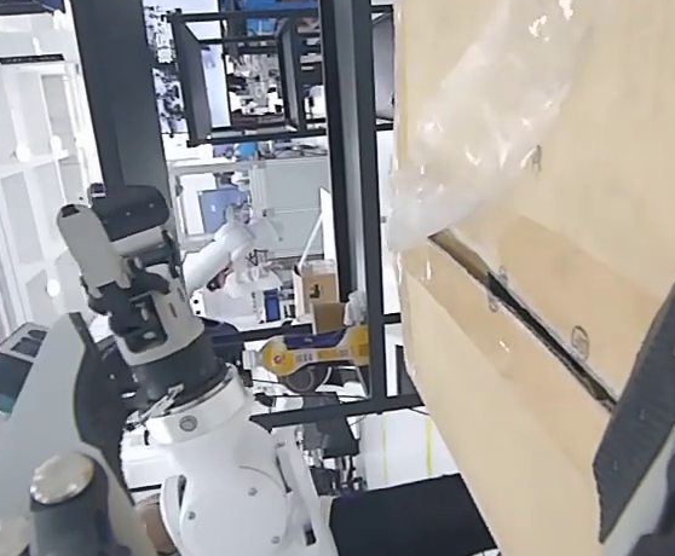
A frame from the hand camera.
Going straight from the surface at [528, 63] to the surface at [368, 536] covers 35.4 inches.
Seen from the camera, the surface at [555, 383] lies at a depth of 6.6 inches.
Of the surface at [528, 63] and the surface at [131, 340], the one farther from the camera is the surface at [131, 340].
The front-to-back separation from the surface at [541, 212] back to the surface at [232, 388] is 10.3 inches.
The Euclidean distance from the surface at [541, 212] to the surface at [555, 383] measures 2.0 inches.
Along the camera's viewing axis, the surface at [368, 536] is 36.5 inches out.
